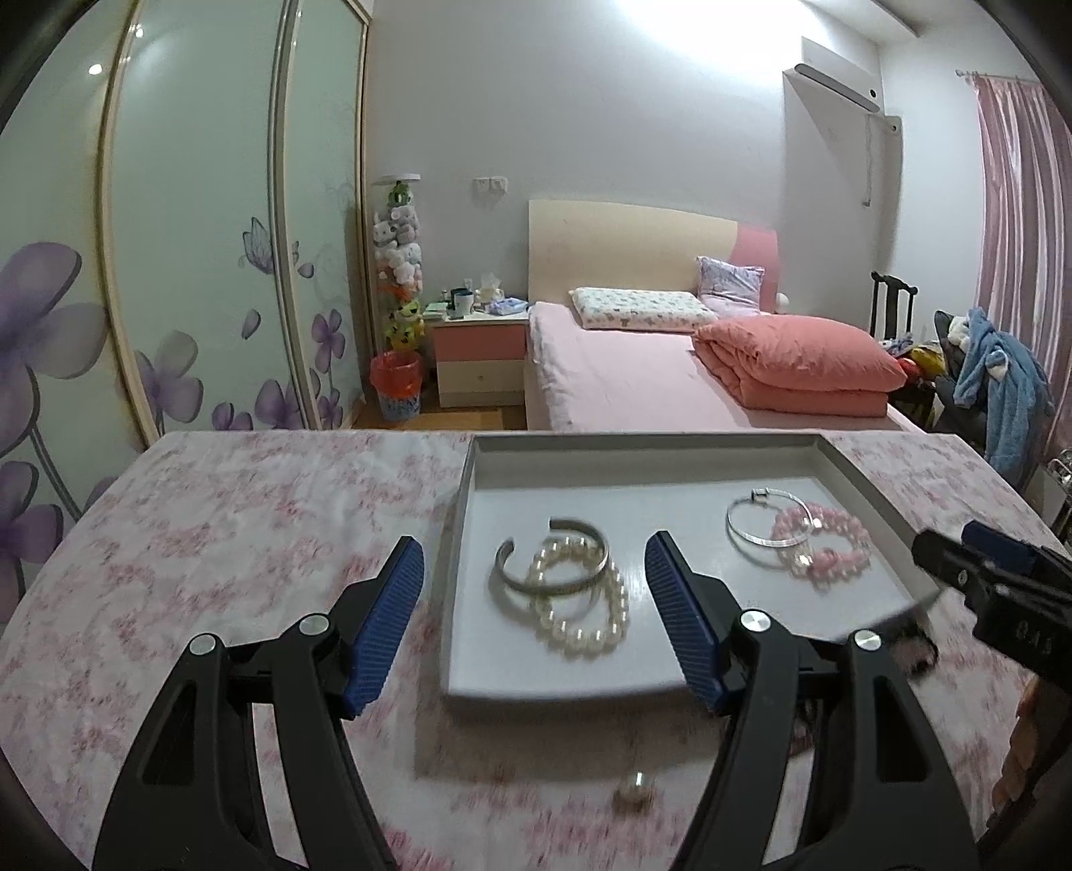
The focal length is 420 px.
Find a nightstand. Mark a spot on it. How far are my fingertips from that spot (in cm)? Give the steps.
Where the fingertips would meet: at (534, 543), depth ≈ 13.1 cm
Nightstand: at (478, 349), depth ≈ 192.4 cm
Forward = object depth − fingertip depth = 192.4 − 13.1 = 179.3 cm
Right of the fingertips ≈ -27.0 cm
Down from the fingertips ≈ -44.2 cm
Straight-line distance = √(forward² + right² + down²) = √(179.3² + (-27.0)² + (-44.2)²) = 186.6 cm
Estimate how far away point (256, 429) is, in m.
1.114
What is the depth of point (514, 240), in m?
1.994
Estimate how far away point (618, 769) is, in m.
0.135
